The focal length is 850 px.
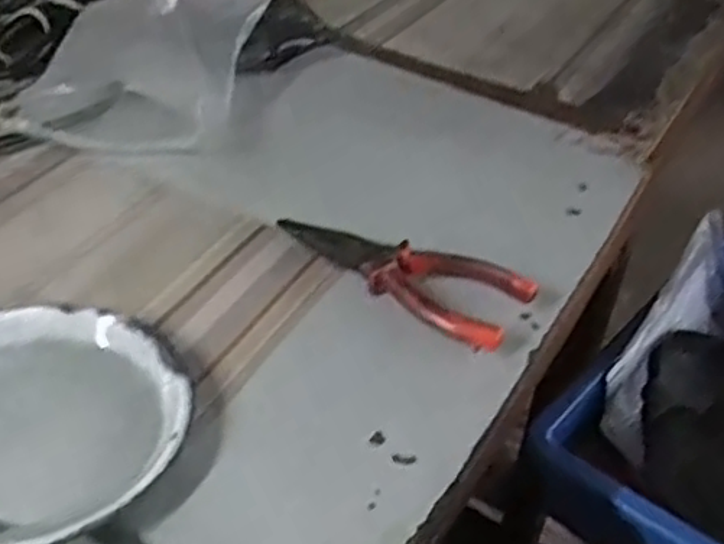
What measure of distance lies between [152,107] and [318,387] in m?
0.241

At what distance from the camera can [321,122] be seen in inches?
24.90

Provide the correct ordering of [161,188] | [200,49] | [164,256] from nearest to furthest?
1. [164,256]
2. [161,188]
3. [200,49]

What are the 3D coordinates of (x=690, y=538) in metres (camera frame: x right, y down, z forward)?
(0.180, 0.146, 0.452)

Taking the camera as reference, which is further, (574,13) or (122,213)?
(574,13)

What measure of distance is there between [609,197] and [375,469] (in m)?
0.269

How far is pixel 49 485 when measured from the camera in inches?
14.19

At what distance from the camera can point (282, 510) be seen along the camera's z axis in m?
0.358

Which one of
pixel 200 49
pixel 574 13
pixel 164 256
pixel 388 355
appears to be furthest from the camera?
pixel 574 13

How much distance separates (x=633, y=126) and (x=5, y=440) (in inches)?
18.33

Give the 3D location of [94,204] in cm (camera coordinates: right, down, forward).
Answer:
(-15.4, -3.9, 50.3)

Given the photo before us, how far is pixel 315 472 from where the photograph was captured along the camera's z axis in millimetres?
373

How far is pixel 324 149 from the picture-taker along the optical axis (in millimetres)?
629

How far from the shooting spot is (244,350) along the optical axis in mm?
426

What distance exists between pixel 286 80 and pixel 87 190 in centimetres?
19.2

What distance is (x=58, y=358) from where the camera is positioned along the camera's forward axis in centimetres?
40.5

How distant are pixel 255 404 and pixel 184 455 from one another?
4.2 cm

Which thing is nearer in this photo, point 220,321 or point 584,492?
point 220,321

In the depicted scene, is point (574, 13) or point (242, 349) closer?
point (242, 349)

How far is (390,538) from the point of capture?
345 mm

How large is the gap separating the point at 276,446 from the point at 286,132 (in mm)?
313

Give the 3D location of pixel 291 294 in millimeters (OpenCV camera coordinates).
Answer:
(-37, 12, 455)

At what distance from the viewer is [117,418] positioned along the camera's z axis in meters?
0.386
